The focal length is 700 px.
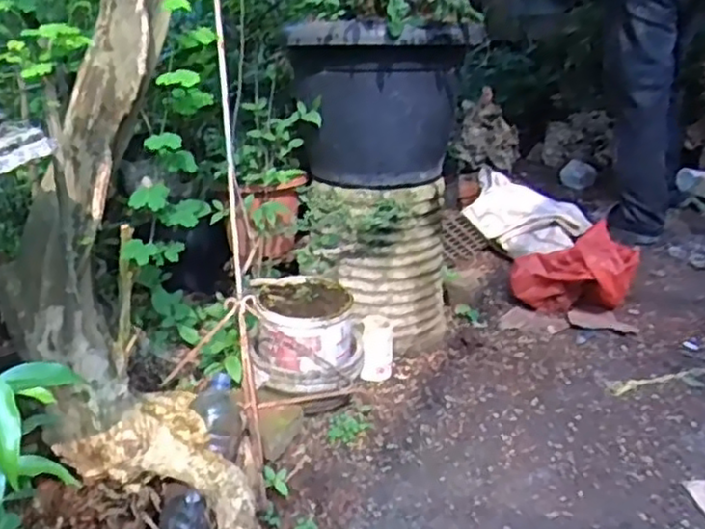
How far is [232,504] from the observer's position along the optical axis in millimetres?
928

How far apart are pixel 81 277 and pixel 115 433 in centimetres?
21.9

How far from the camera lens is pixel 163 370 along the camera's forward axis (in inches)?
51.85

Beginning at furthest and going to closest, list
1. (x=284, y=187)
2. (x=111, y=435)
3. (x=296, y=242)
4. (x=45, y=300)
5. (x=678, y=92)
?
(x=678, y=92) > (x=296, y=242) > (x=284, y=187) > (x=111, y=435) > (x=45, y=300)

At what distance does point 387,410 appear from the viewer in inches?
52.05

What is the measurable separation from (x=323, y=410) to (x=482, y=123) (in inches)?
51.20

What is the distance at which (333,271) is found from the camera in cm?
143.1

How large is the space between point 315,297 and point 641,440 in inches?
24.52

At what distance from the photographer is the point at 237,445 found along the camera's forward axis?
1056mm

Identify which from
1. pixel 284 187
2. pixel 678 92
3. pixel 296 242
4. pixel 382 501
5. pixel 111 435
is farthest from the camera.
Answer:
pixel 678 92

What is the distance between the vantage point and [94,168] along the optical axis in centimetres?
84.8

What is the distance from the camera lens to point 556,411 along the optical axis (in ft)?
4.317

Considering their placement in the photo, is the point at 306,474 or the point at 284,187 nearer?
the point at 306,474

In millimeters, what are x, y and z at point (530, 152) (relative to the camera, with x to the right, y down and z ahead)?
(642, -404, 2533)

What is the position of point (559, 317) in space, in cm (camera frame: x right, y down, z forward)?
(48.3, 12.3, 164.9)

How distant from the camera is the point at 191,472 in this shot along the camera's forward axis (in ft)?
3.159

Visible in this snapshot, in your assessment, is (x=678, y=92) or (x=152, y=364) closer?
(x=152, y=364)

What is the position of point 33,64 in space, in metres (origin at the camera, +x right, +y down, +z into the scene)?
(-0.319, -0.200, 0.683)

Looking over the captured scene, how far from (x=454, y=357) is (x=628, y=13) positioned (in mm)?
899

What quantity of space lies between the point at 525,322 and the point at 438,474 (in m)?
0.595

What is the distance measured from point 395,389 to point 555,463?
335 mm

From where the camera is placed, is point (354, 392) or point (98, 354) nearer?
point (98, 354)

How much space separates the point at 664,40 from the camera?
1609 millimetres
